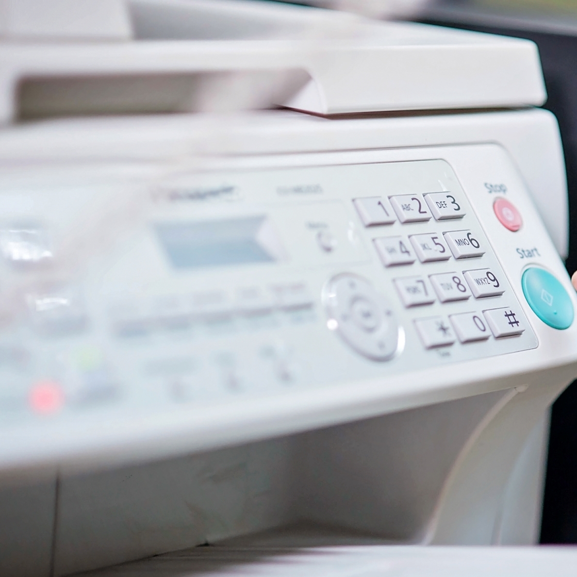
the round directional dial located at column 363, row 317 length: 0.033 metres.
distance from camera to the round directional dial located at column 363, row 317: 0.486 metres.
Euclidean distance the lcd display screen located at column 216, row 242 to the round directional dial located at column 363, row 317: 0.054 metres.
